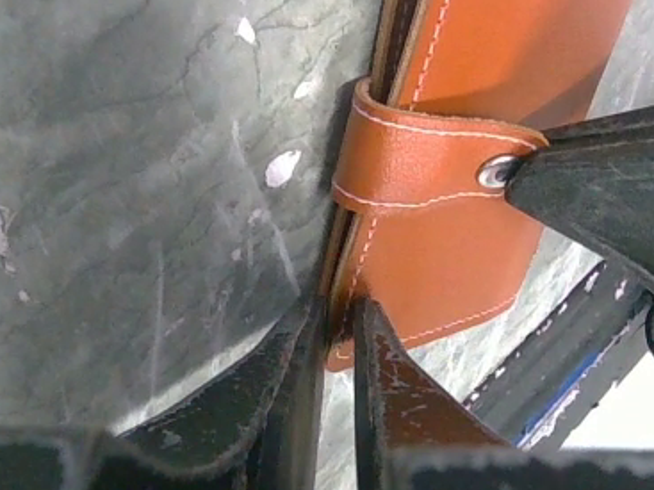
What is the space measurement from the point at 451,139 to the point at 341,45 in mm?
27

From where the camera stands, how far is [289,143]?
0.13 m

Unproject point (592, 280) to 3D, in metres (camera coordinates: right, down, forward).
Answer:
(0.109, 0.015, 0.282)

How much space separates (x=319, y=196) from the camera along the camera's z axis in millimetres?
145

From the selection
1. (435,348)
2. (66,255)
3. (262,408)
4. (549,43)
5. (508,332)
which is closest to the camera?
(262,408)

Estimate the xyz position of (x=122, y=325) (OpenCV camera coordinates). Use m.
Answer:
(-0.036, 0.014, 0.125)

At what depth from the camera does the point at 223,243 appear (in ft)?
0.43

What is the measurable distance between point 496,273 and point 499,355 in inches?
3.27

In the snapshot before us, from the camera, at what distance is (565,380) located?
307mm

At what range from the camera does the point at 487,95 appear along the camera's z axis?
0.14m

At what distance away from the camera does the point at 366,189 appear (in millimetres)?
130

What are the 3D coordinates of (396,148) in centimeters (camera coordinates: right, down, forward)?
(1.3, -1.7, 12.5)

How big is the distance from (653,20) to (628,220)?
11.8cm

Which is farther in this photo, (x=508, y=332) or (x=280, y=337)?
(x=508, y=332)

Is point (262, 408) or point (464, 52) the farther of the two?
point (464, 52)

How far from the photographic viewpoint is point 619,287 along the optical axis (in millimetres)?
306

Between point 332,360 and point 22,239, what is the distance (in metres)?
0.07

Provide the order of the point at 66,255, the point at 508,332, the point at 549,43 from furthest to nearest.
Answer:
the point at 508,332, the point at 549,43, the point at 66,255

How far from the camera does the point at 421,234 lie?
0.15 m

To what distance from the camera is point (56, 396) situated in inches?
4.80

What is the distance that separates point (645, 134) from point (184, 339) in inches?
3.75

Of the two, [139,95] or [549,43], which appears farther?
[549,43]

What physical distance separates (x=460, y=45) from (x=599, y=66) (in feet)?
0.18
